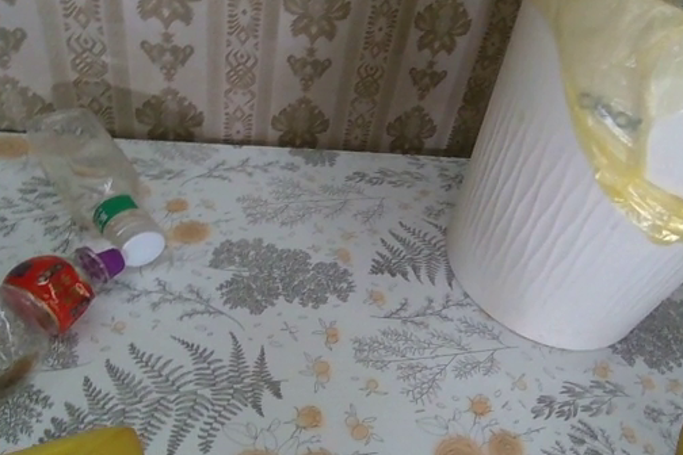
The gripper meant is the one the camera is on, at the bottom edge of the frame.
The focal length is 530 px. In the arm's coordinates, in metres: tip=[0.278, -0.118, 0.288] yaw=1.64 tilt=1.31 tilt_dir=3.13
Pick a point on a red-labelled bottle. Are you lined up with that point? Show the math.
Red-labelled bottle: pixel (39, 297)
Going straight down, the gripper lands: below the image
Error right in the image ≈ -0.194 m
Error up in the image ≈ 0.198 m
Image right, in the arm's axes = (cos(yaw), sin(yaw)) = (cos(1.64), sin(1.64)) = (-0.069, 0.998)
Image up, in the arm's axes = (-sin(yaw), cos(yaw)) = (-0.998, -0.069)
Move = error right × image right + error up × image up = -0.194 × (-0.069, 0.998) + 0.198 × (-0.998, -0.069) = (-0.184, -0.207) m
New position = tip + move = (0.278, -0.118) + (-0.184, -0.207) = (0.094, -0.325) m
Length of the move = √((-0.184)² + (-0.207)²) = 0.277 m
Lined up (within 0.02 m)? 0.277 ≥ 0.02, so no
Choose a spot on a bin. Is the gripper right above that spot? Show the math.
Bin: pixel (554, 241)
Going straight down, the gripper lands: below the image
Error right in the image ≈ 0.164 m
Error up in the image ≈ 0.269 m
Image right, in the arm's axes = (cos(yaw), sin(yaw)) = (cos(1.64), sin(1.64)) = (-0.069, 0.998)
Image up, in the arm's axes = (-sin(yaw), cos(yaw)) = (-0.998, -0.069)
Move = error right × image right + error up × image up = 0.164 × (-0.069, 0.998) + 0.269 × (-0.998, -0.069) = (-0.280, 0.145) m
New position = tip + move = (0.278, -0.118) + (-0.280, 0.145) = (-0.002, 0.027) m
Length of the move = √((-0.280)² + 0.145²) = 0.315 m
Lined up (within 0.02 m)? 0.315 ≥ 0.02, so no
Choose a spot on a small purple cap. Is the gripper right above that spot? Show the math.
Small purple cap: pixel (115, 260)
Going straight down, the gripper lands: below the image
Error right in the image ≈ -0.167 m
Error up in the image ≈ 0.253 m
Image right, in the arm's axes = (cos(yaw), sin(yaw)) = (cos(1.64), sin(1.64)) = (-0.069, 0.998)
Image up, in the arm's axes = (-sin(yaw), cos(yaw)) = (-0.998, -0.069)
Move = error right × image right + error up × image up = -0.167 × (-0.069, 0.998) + 0.253 × (-0.998, -0.069) = (-0.241, -0.184) m
New position = tip + move = (0.278, -0.118) + (-0.241, -0.184) = (0.037, -0.302) m
Length of the move = √((-0.241)² + (-0.184)²) = 0.303 m
Lined up (within 0.02 m)? 0.303 ≥ 0.02, so no
